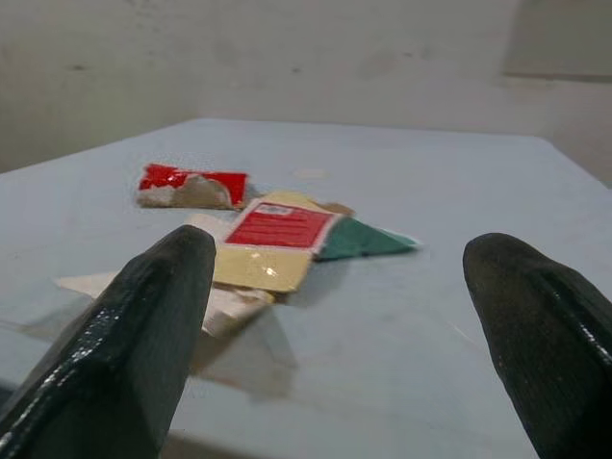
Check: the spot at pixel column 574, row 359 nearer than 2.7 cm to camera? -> No.
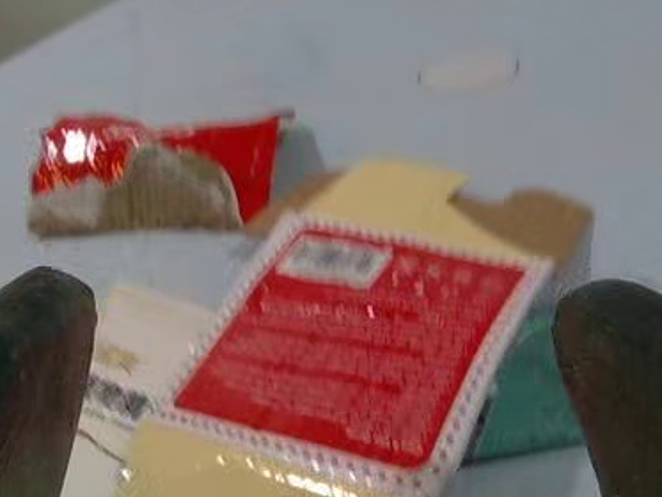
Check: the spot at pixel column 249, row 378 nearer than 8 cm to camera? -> No.
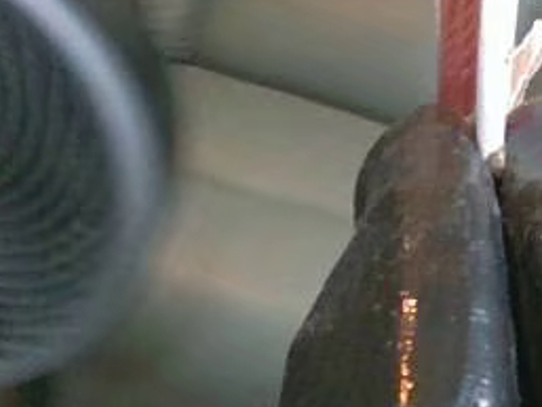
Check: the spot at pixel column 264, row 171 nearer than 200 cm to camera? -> Yes.
